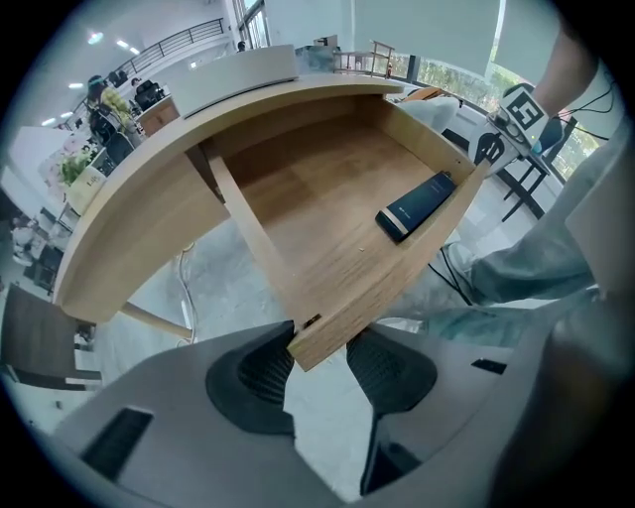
### Give me the range from the camera to the dark blue book @ (x=418, y=204).
A) 17.2 cm
B) 27.3 cm
A) 17.2 cm

### From the camera, how far is the drawer @ (x=298, y=194)?
A) 7.7 cm
B) 3.7 cm
C) 16.2 cm
C) 16.2 cm

### I'm trying to figure out how much farther back the surface at (x=396, y=181) is than the surface at (x=357, y=256). Any idea?
A) 3.2 cm
B) 2.1 cm
A) 3.2 cm

### Distance from camera to the surface at (x=396, y=317) minus distance to the surface at (x=216, y=218): what is it?
A) 10.3 cm
B) 19.0 cm
C) 35.2 cm
D) 5.6 cm
B) 19.0 cm

